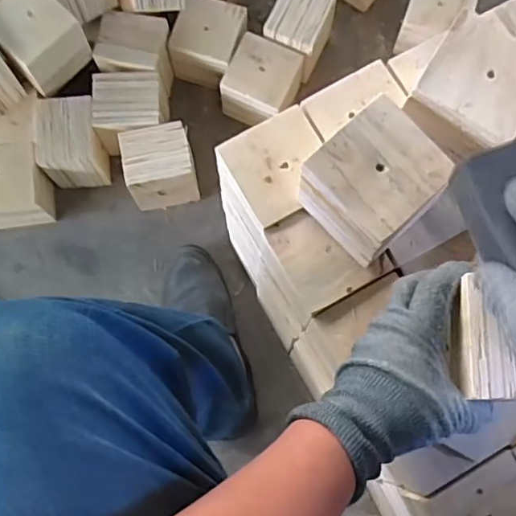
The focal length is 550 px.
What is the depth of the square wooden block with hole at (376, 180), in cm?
47.4
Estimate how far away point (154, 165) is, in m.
0.758
